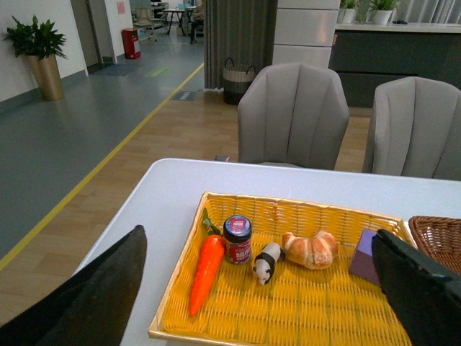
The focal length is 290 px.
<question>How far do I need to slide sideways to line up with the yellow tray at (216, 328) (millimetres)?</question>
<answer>28 to the left</answer>
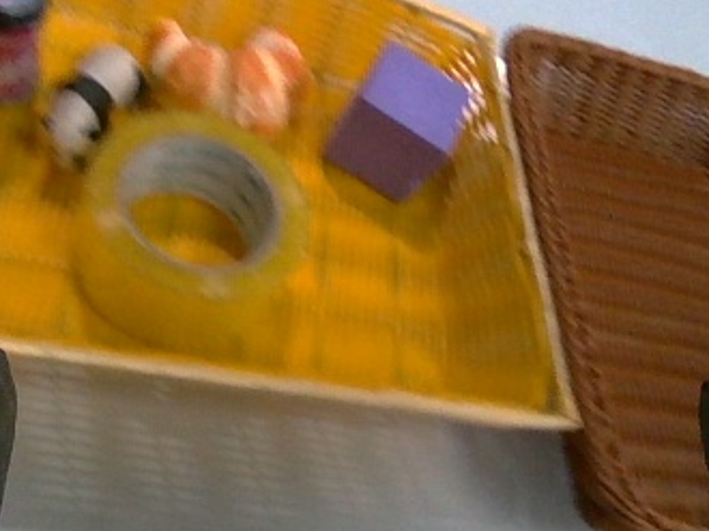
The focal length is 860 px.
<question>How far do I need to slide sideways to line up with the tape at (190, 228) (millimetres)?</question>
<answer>51 to the left</answer>
